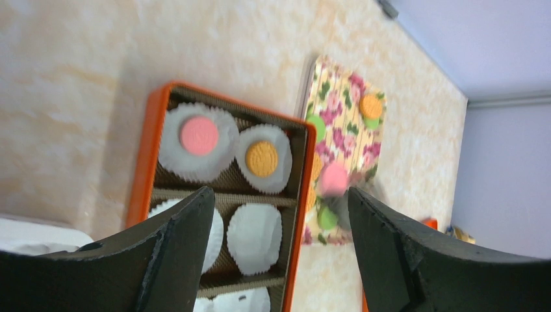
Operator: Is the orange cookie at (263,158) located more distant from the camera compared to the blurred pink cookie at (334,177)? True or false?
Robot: false
